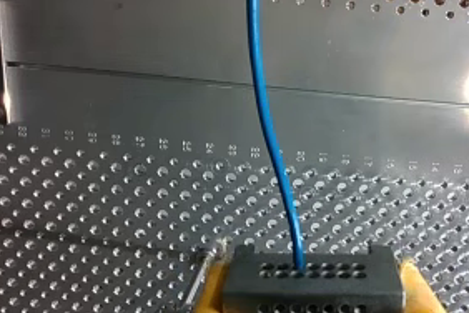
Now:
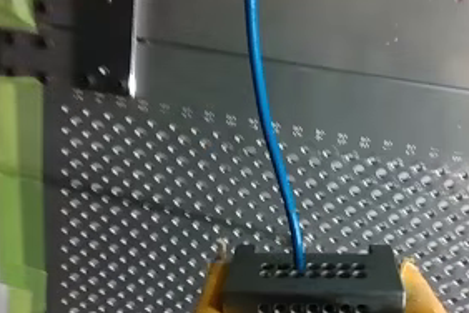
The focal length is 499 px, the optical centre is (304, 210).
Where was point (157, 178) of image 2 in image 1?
[46, 206]
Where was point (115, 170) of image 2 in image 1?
[2, 201]
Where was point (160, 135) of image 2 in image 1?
[44, 161]
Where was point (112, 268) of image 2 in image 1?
[12, 303]
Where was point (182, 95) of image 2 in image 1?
[62, 118]
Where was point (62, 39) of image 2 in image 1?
out of view
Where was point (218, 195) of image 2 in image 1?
[114, 217]
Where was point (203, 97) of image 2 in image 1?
[85, 117]
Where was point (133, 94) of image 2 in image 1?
[10, 120]
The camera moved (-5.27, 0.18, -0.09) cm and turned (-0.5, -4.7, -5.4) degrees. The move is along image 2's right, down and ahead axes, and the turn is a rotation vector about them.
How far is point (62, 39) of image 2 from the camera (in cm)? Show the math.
In image 1: out of view, so can't triangulate
Depth by eye: about 43.5 cm
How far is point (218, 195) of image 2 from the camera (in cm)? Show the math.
In image 1: (114, 217)
Lens distortion: small
Without the rotation = (114, 217) rotated by (0.5, 4.7, 5.4) degrees = (160, 197)
Parallax in x = 160 - 218 = -58 px
Pixels from centre = 160 - 304 = -144 px
Depth = (focal length * move right - pixels from centre * move ahead) / parallax = (499 * (-5.27) - (-144) * (-0.09)) / (-58) = (-2629.73 - 12.96) / (-58) = -2642.69 / (-58) = 45.6 cm
